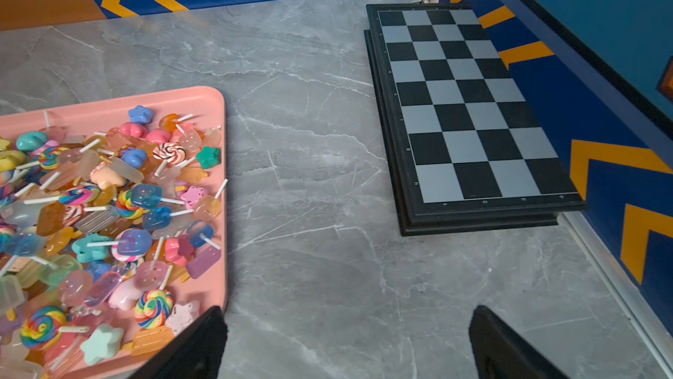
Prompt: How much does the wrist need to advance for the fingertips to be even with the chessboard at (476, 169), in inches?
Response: 5.9in

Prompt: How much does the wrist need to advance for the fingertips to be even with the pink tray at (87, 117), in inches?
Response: 9.0in

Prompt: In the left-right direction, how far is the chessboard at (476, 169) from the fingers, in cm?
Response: right: 11.9cm

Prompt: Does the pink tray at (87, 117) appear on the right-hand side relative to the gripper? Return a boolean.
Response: false

